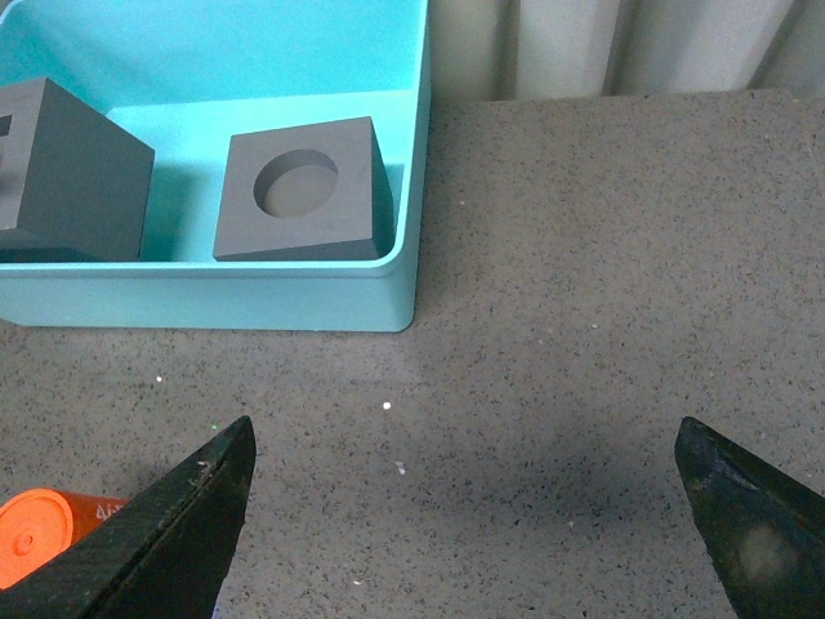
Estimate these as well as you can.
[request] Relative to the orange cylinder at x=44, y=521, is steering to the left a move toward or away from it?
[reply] Toward.
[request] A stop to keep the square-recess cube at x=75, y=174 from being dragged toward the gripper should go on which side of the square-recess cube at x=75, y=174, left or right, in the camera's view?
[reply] Right.
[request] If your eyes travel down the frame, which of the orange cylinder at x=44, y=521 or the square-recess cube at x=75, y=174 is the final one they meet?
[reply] The orange cylinder.
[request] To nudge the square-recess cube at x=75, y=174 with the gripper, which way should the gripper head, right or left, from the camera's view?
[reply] Left.
